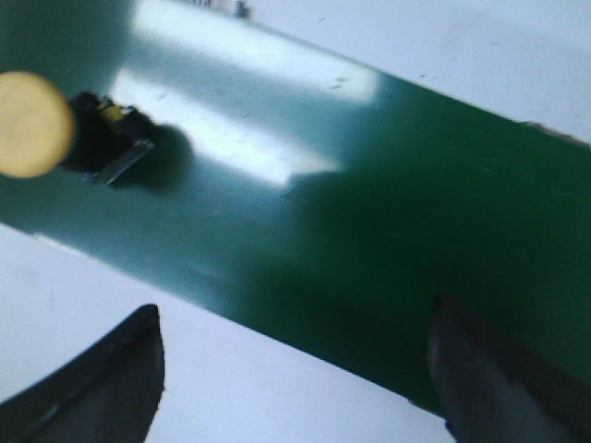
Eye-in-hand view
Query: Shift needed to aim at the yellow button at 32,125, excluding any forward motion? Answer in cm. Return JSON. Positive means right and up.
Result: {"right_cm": -9.2, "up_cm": 4.3}
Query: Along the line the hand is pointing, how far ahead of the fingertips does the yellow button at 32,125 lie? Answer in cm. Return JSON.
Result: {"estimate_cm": 6.2}
